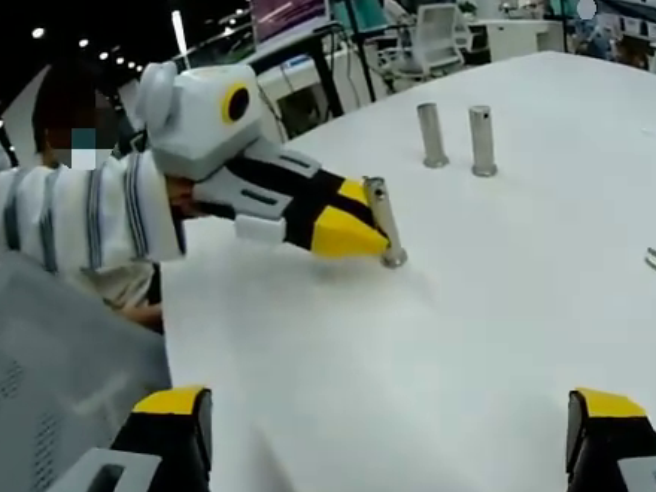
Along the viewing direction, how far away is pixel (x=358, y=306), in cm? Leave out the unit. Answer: 20.0
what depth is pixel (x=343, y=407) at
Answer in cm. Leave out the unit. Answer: 15.0
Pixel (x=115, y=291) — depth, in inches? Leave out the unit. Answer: 22.4
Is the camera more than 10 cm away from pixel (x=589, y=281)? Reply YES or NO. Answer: YES
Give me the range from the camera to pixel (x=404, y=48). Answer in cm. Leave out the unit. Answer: 208.8
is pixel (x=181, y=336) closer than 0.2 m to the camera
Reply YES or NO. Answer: NO
